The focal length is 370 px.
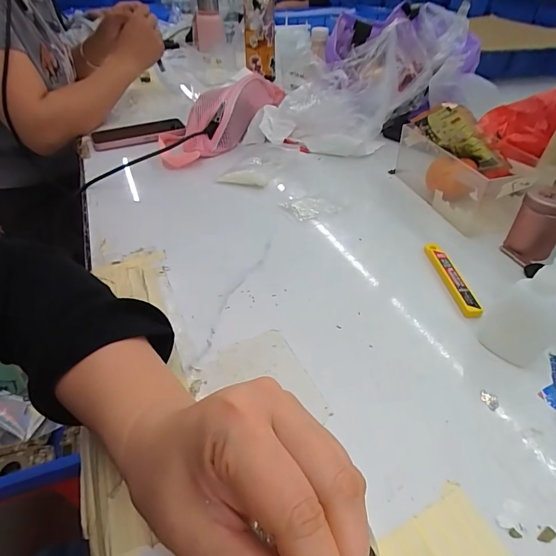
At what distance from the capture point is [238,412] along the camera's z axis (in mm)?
134

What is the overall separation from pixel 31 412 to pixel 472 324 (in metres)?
0.600

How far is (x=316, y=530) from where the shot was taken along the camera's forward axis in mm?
115

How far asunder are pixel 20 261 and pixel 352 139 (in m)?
0.483

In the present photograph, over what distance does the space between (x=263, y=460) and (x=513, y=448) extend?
20.4 centimetres

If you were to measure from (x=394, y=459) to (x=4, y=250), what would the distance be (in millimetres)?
315

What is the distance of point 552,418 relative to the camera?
256mm

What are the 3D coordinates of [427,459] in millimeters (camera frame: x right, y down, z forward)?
(96, 117, 238)

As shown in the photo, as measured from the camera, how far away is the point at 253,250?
40.8cm

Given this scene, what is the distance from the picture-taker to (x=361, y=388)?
278mm

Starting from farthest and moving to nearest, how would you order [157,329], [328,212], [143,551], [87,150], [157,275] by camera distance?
[87,150]
[328,212]
[157,275]
[157,329]
[143,551]

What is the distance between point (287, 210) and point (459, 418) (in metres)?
0.298

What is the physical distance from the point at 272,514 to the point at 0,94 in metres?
0.777

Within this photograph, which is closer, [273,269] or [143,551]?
[143,551]

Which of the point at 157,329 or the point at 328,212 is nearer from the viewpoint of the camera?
the point at 157,329

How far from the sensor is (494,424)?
10.07 inches

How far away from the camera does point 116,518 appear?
209mm

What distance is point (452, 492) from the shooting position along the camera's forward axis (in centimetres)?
22.2

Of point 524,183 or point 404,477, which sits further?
point 524,183

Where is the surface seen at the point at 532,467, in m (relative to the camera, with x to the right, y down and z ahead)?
(0.160, 0.119, 0.233)

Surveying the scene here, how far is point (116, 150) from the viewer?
0.628 m

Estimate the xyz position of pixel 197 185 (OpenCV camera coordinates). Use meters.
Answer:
(-0.119, -0.137, 0.543)

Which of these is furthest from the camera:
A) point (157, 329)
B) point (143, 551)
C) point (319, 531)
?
point (157, 329)
